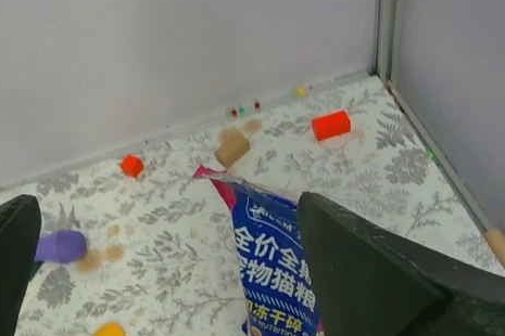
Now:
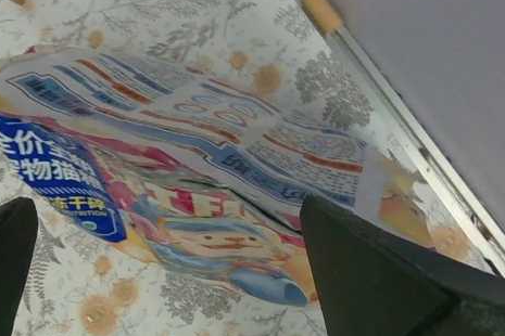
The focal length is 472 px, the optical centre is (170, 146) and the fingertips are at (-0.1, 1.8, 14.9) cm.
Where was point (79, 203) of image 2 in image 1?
[278, 318]
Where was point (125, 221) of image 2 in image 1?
out of view
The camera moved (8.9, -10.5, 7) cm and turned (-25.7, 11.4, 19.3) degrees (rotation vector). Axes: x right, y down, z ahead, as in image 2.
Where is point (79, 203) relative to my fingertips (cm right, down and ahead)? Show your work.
Match in image 1: (278, 318)
Lens distortion: small
Without the rotation = (278, 318) rotated by (25.7, -11.4, -19.3) degrees = (192, 74)
Parallax in y = 74 - 203 = -129 px
Pixels from centre = 74 - 146 = -72 px
Depth = (focal length * move down - pixels from centre * move ahead) / parallax = (472 * (-10.5) - (-72) * 7) / (-129) = (-4956 - (-504)) / (-129) = -4452 / (-129) = 34.5 cm
Right of the camera = (x - centre x) * depth / focal length = (79 - 170) * 34.5 / 472 = -6.7 cm
Down from the camera = (y - centre y) * depth / focal length = (203 - 146) * 34.5 / 472 = 4.2 cm
Offset = (right, down, depth) - fingertips = (-6.7, 4.2, 34.5) - (-0.1, 1.8, 14.9) = (-6.6, 2.4, 19.6) cm
Between the fingers? no
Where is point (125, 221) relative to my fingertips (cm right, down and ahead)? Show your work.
Match in image 1: out of view, so can't triangulate
Estimated depth: about 34.7 cm
Right of the camera = (x - centre x) * depth / focal length = (125 - 170) * 34.7 / 472 = -3.3 cm
Down from the camera = (y - centre y) * depth / focal length = (221 - 146) * 34.7 / 472 = 5.5 cm
Offset = (right, down, depth) - fingertips = (-3.3, 5.5, 34.7) - (-0.1, 1.8, 14.9) = (-3.2, 3.7, 19.8) cm
Between the fingers? no
